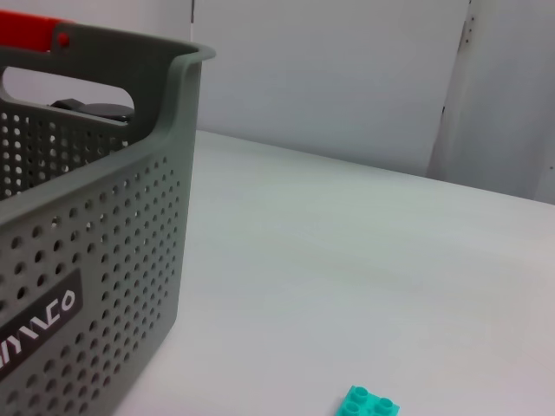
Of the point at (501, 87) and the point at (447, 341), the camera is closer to the point at (447, 341).
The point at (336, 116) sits 32.4 inches from the camera.
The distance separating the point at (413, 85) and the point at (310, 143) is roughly 7.0 inches.
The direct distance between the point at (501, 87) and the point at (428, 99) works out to 4.0 inches.
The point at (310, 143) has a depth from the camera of 33.4 inches.
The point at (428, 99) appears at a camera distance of 30.9 inches.
